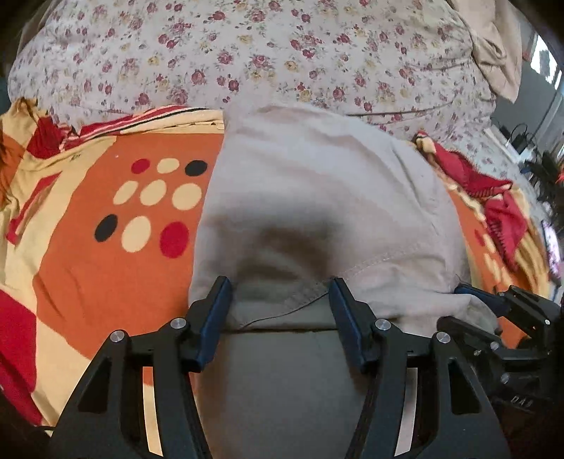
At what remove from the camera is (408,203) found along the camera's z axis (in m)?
0.13

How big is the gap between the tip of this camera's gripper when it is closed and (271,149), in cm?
9.3

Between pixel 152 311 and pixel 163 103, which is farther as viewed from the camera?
pixel 163 103

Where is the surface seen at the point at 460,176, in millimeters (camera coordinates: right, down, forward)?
(382, -116, 326)

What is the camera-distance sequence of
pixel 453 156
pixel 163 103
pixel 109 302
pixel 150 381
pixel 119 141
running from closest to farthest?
pixel 150 381 < pixel 109 302 < pixel 119 141 < pixel 163 103 < pixel 453 156

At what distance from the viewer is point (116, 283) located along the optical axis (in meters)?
0.13

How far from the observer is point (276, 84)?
32.2cm

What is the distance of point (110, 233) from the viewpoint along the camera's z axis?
0.16m

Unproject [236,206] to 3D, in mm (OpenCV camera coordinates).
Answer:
(-26, -15, 129)

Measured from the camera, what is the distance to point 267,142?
0.487 ft

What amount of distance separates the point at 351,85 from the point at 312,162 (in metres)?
0.34

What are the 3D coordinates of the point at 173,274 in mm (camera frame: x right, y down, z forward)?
(-79, 32, 148)

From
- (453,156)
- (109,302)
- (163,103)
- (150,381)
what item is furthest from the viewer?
(453,156)

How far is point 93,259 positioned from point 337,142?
225 mm

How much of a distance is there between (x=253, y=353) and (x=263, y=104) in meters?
0.18

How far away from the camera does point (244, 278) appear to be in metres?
0.12

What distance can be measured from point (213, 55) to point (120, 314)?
405 millimetres

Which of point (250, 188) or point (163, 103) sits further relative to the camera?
point (163, 103)

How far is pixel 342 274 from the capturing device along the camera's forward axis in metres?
0.12

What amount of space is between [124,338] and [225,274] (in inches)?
2.61

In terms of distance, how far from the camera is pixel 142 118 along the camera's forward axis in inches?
11.54

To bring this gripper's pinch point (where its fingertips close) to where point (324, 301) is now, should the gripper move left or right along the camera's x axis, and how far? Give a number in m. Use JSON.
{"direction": "right", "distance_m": 0.024}

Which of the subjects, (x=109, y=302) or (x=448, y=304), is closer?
(x=448, y=304)

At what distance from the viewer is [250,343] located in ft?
0.31

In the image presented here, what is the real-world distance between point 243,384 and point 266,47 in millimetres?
451

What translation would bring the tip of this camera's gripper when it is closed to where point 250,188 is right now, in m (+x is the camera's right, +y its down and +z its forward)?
(-0.018, -0.061, 0.001)

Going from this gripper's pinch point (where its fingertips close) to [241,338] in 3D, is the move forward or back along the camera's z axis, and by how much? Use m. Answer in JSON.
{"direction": "back", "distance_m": 0.034}
